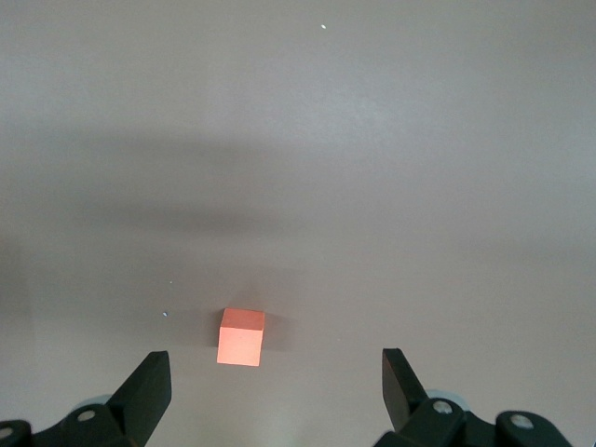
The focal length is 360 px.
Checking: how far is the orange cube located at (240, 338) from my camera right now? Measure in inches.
Roughly 20.5 in.
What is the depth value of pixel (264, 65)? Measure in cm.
I'd say 48.1 cm.
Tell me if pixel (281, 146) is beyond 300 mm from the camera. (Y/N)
Y.
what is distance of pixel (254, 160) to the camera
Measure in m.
Somewhere near 0.513 m.
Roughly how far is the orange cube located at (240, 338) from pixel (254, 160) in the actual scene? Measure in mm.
That's roughly 256 mm.
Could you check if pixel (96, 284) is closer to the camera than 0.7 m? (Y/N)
Y.
